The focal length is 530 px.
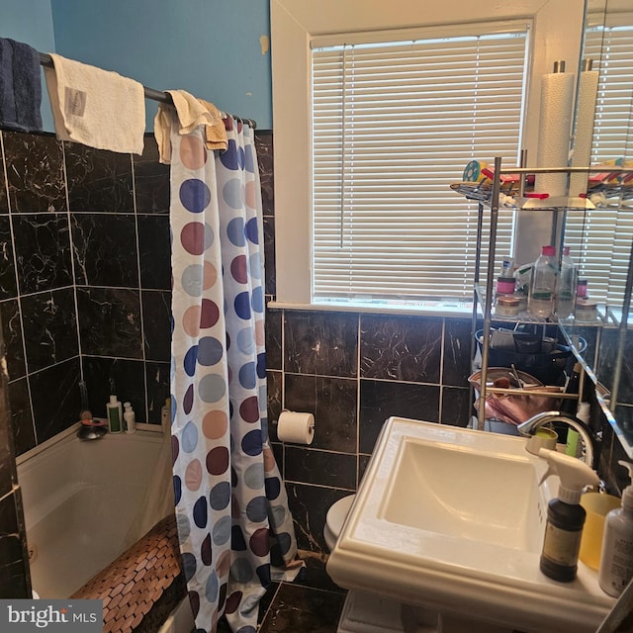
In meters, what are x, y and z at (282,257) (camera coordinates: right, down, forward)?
(-0.13, -0.23, 2.05)

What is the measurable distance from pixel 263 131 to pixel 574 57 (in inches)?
42.0

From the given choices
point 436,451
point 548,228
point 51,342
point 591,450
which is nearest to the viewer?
point 591,450

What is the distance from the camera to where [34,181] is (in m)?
2.10

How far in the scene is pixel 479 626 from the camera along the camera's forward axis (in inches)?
40.6

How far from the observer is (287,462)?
2244 millimetres

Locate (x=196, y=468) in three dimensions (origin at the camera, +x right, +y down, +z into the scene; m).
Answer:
(-0.40, 0.50, 1.75)

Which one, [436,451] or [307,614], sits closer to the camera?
[436,451]

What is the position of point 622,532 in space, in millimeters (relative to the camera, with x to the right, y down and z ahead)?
(474, 334, 817)

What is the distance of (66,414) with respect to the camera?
2367 millimetres

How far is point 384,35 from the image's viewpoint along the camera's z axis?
1.80m

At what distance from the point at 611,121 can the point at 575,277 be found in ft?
1.26

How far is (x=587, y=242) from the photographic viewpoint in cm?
131

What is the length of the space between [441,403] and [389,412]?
21cm

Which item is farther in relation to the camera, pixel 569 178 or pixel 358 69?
pixel 358 69

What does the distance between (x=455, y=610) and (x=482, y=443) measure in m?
0.54

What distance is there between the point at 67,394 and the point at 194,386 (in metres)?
0.96

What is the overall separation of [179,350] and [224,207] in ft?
1.72

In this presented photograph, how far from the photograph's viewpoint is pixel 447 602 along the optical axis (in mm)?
928

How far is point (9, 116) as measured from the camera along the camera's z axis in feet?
3.70

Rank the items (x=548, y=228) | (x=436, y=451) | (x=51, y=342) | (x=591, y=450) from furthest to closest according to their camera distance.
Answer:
(x=51, y=342) > (x=548, y=228) > (x=436, y=451) > (x=591, y=450)

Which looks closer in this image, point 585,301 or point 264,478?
point 585,301

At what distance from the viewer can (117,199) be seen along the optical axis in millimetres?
2213
